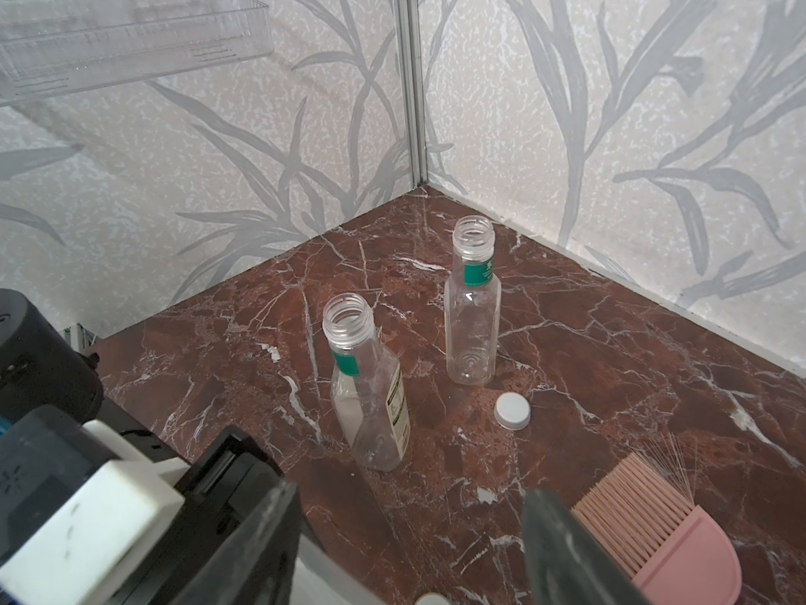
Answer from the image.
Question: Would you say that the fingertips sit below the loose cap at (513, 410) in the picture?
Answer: Yes.

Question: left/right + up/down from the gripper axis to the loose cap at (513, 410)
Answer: The gripper should go 4.6 inches to the right and 8.7 inches down.

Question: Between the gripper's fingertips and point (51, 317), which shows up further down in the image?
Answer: In the image, the gripper's fingertips appear further down.

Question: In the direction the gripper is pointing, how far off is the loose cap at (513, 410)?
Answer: Looks like 10.5 inches.

